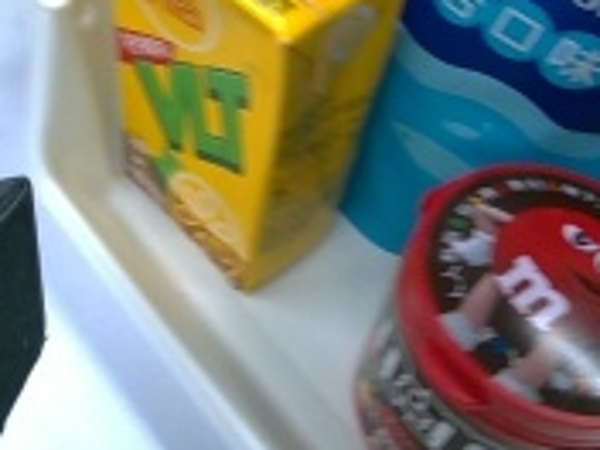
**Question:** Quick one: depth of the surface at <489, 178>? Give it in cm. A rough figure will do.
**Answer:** 18 centimeters

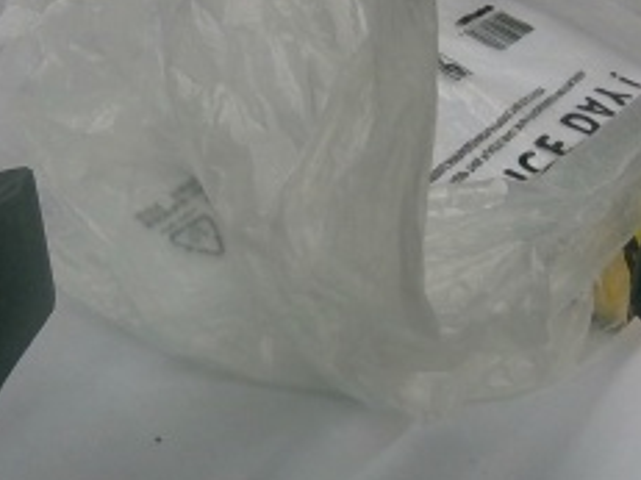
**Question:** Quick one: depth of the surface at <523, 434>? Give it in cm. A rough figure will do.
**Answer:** 16 centimeters

